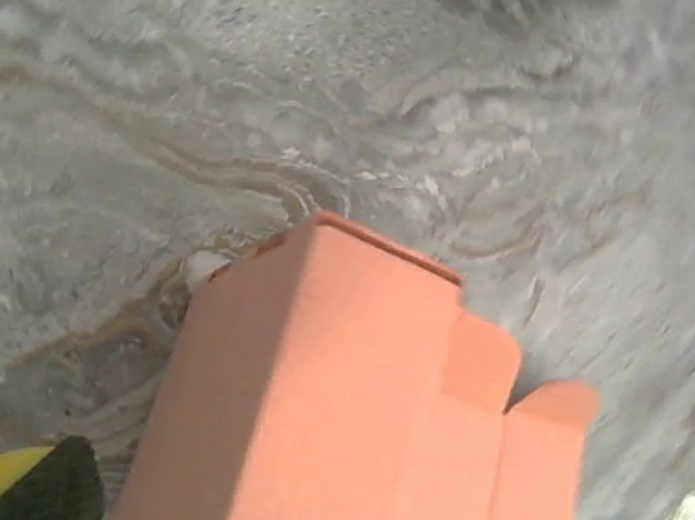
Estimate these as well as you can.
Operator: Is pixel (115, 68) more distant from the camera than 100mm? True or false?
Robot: True.
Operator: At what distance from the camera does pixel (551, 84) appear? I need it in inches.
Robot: 13.9in.
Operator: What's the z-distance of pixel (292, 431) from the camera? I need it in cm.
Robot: 14.6cm or so.
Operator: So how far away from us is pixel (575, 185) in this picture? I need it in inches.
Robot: Depth: 13.7in.
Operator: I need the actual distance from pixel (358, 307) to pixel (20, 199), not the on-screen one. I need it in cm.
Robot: Looks like 12.8cm.
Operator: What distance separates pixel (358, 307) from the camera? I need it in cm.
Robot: I'd say 15.7cm.
